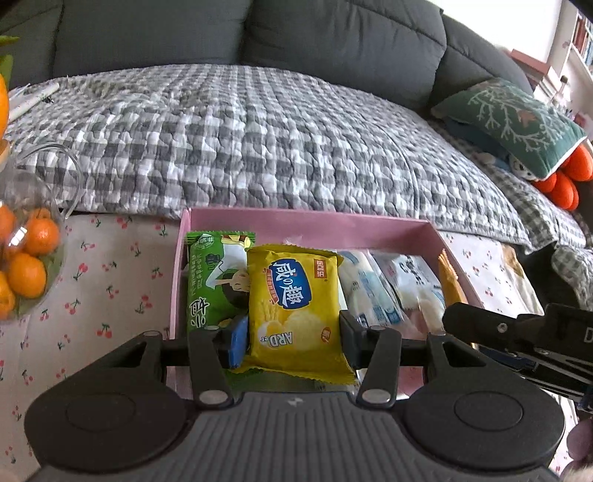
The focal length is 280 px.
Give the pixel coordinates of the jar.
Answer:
(26, 255)

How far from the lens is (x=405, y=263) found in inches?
9.64

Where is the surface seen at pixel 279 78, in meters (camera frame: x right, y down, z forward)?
(-0.030, -0.366, 0.502)

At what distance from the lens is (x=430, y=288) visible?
0.22m

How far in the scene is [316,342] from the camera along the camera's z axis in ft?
0.43

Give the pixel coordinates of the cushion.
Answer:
(519, 122)

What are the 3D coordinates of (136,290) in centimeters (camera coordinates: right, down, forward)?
(-12.5, 3.1, 19.3)

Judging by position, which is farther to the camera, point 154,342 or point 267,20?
point 267,20

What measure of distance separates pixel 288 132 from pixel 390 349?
0.26 metres

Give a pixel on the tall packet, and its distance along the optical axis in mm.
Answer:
[211, 281], 162 mm

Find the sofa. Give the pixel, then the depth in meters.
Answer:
[333,40], 0.519 meters

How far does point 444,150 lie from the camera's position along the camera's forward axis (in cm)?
42.0

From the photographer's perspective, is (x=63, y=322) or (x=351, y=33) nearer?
(x=63, y=322)

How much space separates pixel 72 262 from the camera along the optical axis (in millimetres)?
191

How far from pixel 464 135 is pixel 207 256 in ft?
2.45

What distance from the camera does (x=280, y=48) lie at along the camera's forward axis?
52.6 centimetres

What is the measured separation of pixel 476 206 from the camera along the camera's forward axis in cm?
33.5

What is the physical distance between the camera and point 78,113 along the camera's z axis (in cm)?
25.9

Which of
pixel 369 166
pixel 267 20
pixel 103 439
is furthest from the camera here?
pixel 267 20

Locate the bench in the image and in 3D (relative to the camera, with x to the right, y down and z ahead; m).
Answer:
(111, 281), at (-0.151, 0.025, 0.191)

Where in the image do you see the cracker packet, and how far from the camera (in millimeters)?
(294,307), 137 millimeters

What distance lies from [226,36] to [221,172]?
0.53 meters

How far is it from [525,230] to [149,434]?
59.6 centimetres
